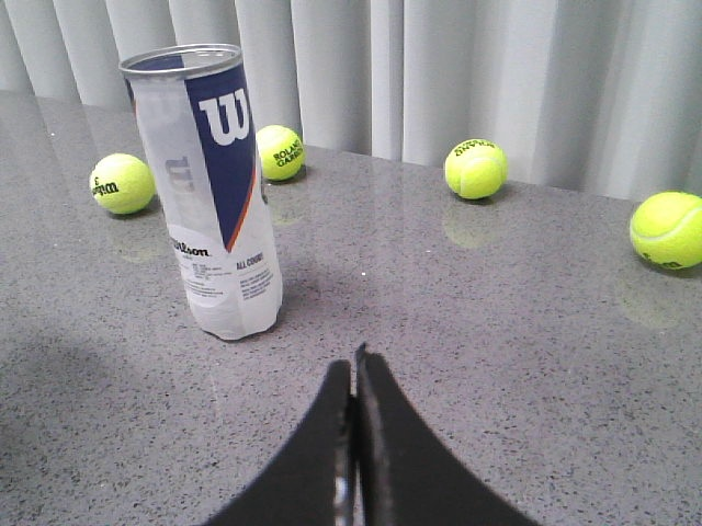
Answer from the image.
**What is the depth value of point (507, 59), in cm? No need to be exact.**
62 cm.

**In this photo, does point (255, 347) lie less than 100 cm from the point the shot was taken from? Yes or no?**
Yes.

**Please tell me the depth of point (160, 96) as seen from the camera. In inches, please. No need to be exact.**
12 in.

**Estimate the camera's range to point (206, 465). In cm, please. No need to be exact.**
33 cm.

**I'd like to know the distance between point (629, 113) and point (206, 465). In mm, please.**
552 mm.

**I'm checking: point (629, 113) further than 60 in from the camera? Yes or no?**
No.

